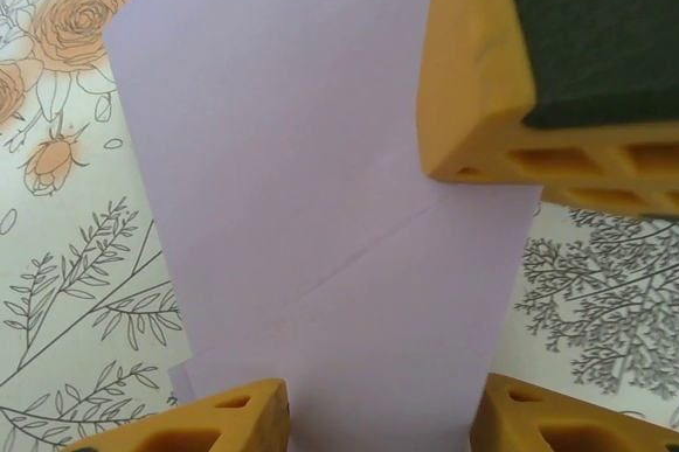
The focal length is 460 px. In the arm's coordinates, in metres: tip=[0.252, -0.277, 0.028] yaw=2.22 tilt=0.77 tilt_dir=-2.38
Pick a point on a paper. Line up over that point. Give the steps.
Paper: at (339, 273)
Spot straight below the gripper: (379, 399)
Gap right in the image ~ -0.009 m
Gap up in the image ~ 0.027 m
Image right, in the arm's axes = (cos(yaw), sin(yaw)) = (cos(2.22), sin(2.22)) = (-0.605, 0.797)
Image up, in the arm's axes = (-sin(yaw), cos(yaw)) = (-0.797, -0.605)
Move = gap right * image right + gap up * image up = -0.009 * (-0.605, 0.797) + 0.027 * (-0.797, -0.605) = (-0.016, -0.024) m
Goal = tip + move = (0.252, -0.277) + (-0.016, -0.024) = (0.236, -0.301) m
Length of the move = sqrt((-0.016)**2 + (-0.024)**2) = 0.029 m
Lined up to begin with (within 0.02 m)? 0.029 >= 0.02, so no
